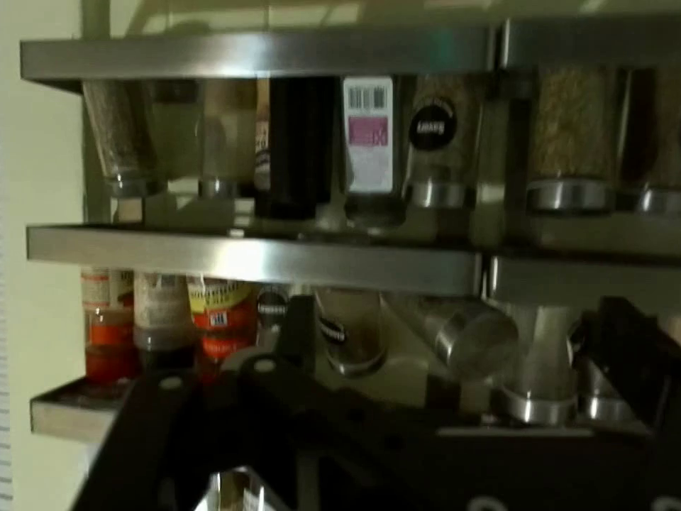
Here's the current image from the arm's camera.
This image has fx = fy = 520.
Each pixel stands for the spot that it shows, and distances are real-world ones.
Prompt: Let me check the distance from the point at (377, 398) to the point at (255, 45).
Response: 0.257 meters

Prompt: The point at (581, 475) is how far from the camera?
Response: 0.085 meters

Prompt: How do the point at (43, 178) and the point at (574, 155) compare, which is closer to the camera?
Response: the point at (574, 155)

